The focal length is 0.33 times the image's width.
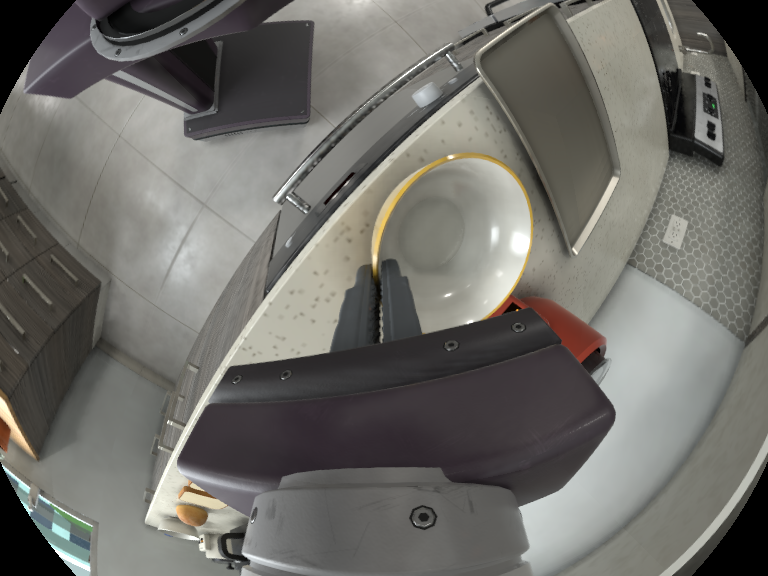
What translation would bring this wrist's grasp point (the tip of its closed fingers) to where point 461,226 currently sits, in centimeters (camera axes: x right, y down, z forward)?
(7.7, -5.1, 4.5)

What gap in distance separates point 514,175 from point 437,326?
0.14m

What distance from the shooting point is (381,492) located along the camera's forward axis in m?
0.03

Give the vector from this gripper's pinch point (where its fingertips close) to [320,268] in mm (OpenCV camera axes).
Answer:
(-51, -8, 24)

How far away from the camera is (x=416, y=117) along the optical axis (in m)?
0.27

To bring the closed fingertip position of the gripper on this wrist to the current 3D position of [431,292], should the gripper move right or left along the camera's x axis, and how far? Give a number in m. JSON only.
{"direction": "right", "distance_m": 0.048}

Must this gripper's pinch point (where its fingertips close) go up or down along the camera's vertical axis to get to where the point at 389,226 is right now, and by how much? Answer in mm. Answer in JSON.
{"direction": "up", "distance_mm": 41}

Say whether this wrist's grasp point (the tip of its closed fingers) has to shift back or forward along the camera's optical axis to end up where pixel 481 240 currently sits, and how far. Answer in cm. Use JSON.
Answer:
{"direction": "forward", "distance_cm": 4.9}

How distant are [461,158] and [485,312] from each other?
14.0 centimetres

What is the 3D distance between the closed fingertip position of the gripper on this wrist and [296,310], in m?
0.09

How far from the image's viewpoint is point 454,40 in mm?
815

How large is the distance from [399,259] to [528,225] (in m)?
0.12

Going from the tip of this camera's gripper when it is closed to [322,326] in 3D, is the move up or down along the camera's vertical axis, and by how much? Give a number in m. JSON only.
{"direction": "down", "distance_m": 0.045}

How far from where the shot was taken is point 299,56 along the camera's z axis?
0.54 m

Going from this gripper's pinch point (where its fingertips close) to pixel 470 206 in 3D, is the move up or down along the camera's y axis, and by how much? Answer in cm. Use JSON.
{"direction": "up", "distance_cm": 6.7}

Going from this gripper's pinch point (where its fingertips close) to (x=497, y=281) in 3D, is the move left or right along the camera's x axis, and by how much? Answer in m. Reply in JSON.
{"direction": "right", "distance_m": 0.112}

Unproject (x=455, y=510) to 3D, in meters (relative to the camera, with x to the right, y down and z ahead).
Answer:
(0.011, 0.033, 0.027)

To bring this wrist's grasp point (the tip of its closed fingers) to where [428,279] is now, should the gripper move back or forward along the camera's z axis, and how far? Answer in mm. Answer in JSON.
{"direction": "forward", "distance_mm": 54}

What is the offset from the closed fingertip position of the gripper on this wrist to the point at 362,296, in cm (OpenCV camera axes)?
(-0.9, 1.3, -5.2)

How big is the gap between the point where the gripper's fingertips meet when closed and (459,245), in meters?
0.10
